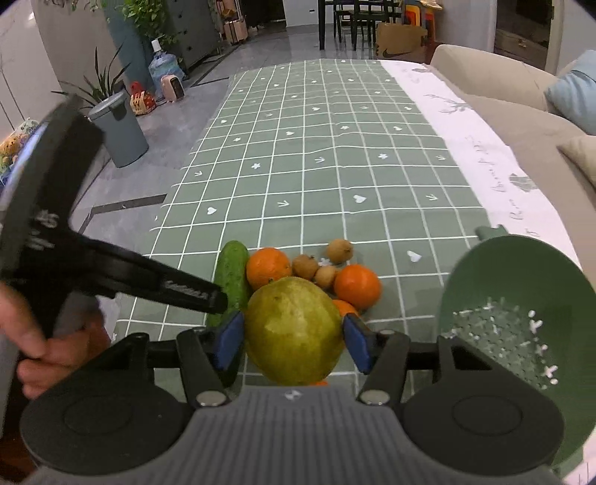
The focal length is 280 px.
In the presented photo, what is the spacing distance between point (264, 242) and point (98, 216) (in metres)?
1.212

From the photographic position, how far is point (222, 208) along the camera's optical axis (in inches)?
14.55

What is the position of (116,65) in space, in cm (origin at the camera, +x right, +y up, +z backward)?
(-147.2, 153.1, -155.7)

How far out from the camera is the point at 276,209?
35.3 cm

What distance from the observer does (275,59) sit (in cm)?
229.7

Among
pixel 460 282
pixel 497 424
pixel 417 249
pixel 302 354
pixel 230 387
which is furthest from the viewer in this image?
pixel 417 249

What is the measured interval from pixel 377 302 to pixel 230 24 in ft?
15.018

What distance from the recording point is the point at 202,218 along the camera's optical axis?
0.362 meters

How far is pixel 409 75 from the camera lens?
2.098ft

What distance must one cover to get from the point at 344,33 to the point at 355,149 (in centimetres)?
360.2

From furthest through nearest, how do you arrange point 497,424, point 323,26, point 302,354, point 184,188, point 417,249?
point 323,26, point 184,188, point 417,249, point 302,354, point 497,424

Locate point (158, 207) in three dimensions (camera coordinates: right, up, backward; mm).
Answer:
(-568, 180, -1057)

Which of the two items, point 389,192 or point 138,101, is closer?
point 389,192

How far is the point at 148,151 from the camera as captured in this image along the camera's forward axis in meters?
1.412

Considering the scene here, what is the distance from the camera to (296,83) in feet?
2.090

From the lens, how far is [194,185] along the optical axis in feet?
1.357

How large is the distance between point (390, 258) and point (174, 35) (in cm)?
292.0

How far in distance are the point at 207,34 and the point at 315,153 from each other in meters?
3.509

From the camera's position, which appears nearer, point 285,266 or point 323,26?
point 285,266

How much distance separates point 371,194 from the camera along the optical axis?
0.348 m

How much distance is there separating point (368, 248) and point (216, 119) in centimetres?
46.8

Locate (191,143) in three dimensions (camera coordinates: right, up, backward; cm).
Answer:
(-55.6, 58.0, -135.4)
